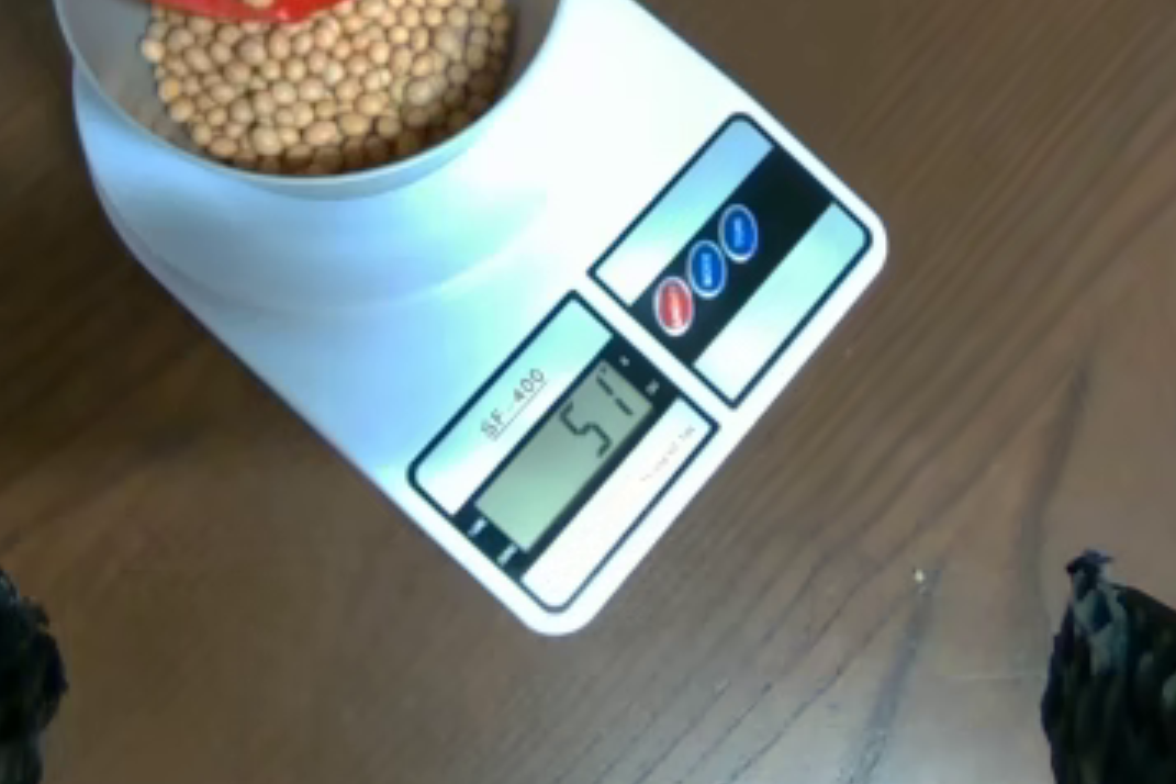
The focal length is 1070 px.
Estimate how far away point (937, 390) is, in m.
0.316
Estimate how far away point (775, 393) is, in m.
0.298
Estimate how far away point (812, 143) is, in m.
0.335
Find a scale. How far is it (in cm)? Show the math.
Location: (479, 268)
Opposite edges: (284, 400), (644, 11)
Size in the image = sqrt((644 - 284)^2 + (400 - 11)^2) = 530 px
Real size: about 15.1 cm
Depth = focal length * real size / size in the image = 1070 * 15.1 / 530 = 30.5 cm
